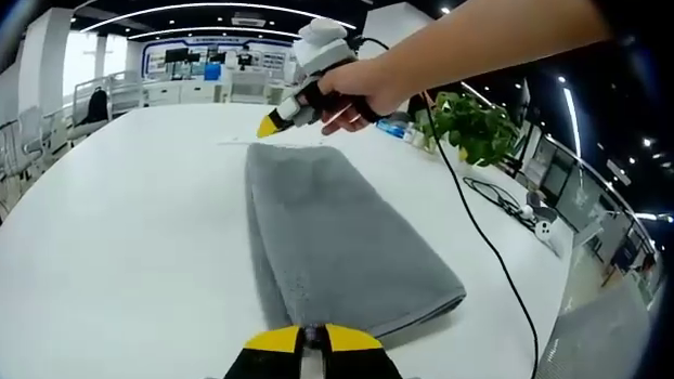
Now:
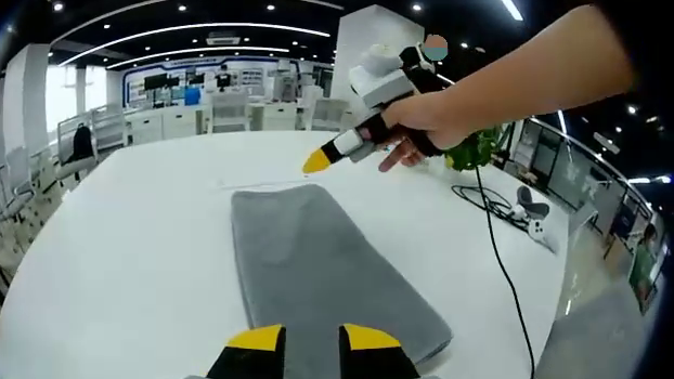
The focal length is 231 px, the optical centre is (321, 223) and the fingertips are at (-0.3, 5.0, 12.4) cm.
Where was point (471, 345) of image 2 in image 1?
[478, 324]
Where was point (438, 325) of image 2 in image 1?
[448, 278]
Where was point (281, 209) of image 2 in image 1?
[298, 160]
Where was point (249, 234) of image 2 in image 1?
[266, 177]
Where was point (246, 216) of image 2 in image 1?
[264, 162]
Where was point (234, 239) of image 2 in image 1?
[249, 183]
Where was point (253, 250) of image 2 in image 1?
[269, 191]
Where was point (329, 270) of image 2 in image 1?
[341, 213]
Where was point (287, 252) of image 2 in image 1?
[303, 196]
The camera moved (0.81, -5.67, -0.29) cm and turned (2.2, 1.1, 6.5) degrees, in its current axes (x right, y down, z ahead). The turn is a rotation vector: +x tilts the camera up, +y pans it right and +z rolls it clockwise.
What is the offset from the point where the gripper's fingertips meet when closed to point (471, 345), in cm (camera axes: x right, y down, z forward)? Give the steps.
Same point in image 1: (478, 324)
Lens distortion: too large to triangulate
Depth by eye ≈ 19.8 cm
Right of the camera ≈ 17.6 cm
Down from the camera ≈ 14.4 cm
From the fingertips = (right, down, depth) − fingertips = (17.6, 14.4, 19.8) − (-0.3, 5.0, 12.4) = (17.9, 9.4, 7.4) cm
Is that point where the fingertips would close? no
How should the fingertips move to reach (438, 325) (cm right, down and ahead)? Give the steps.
Same point in image 1: (448, 278)
Lens distortion: too large to triangulate
Depth by eye ≈ 19.1 cm
Right of the camera ≈ 11.6 cm
Down from the camera ≈ 10.2 cm
From the fingertips = (right, down, depth) − fingertips = (11.6, 10.2, 19.1) − (-0.3, 5.0, 12.4) = (11.9, 5.2, 6.7) cm
Is that point where the fingertips would close? no
